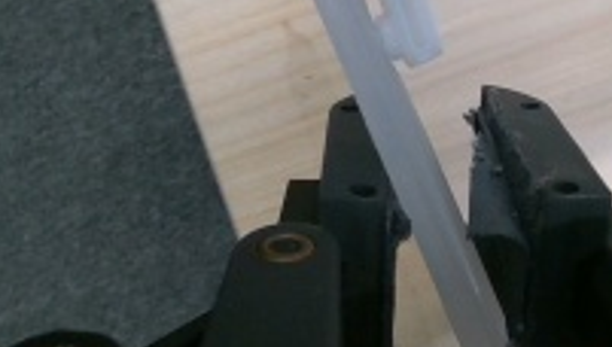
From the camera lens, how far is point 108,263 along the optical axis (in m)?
0.83

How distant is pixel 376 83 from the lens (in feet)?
0.27

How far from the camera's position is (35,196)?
32.79 inches

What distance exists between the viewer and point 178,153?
817 mm

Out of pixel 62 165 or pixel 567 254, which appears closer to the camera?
pixel 567 254

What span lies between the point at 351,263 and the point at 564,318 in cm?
2.7

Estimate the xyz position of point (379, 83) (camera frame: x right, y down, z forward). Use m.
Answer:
(0.009, -0.011, 0.082)

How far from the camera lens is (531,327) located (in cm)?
8.0

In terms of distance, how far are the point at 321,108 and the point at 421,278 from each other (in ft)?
0.17

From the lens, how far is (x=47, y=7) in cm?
83.0

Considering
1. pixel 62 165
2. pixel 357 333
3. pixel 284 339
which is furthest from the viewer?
pixel 62 165

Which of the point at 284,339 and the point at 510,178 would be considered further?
the point at 510,178

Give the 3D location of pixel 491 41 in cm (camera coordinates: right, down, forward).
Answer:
(4.8, -3.4, 16.5)

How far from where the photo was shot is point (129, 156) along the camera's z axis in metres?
0.82

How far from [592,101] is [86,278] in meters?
0.76

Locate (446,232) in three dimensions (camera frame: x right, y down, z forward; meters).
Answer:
(0.018, 0.007, 0.082)

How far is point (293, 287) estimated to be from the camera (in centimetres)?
6.9

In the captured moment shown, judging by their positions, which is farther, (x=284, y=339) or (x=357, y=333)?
(x=357, y=333)

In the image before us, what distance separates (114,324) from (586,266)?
0.81 meters

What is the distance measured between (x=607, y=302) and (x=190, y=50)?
131 millimetres

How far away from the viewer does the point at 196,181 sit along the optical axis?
0.81m

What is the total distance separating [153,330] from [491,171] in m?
0.78

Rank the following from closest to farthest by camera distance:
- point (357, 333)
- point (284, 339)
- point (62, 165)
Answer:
point (284, 339), point (357, 333), point (62, 165)
